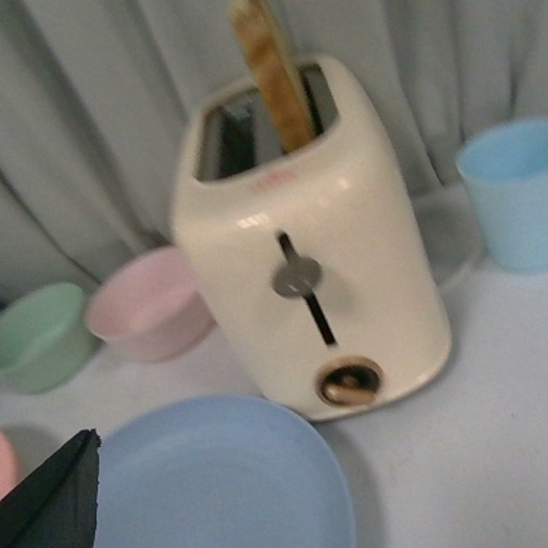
(1) If the blue cup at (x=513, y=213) is struck on the side facing away from the cream toaster, which way does it get knocked from the camera's view, right or left?
Solution: left
(2) From the camera's view, which way should the cream toaster be slid if it is meant to get closer to the blue cup sideways: right or left?
Solution: right
